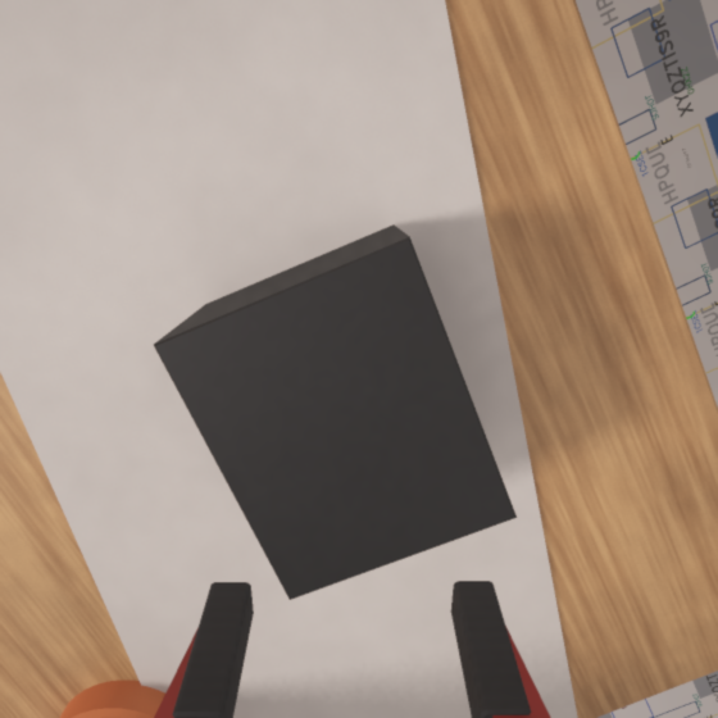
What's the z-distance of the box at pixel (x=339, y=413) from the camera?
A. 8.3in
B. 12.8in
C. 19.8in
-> A. 8.3in
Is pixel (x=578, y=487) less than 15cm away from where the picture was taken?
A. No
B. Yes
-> A. No
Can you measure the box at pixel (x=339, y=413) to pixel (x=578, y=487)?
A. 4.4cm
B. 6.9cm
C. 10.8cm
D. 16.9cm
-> D. 16.9cm
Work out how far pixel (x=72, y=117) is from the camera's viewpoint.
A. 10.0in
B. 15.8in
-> A. 10.0in
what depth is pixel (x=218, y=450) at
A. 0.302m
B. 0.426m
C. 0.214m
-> C. 0.214m
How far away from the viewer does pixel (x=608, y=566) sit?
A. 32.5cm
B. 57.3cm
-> A. 32.5cm
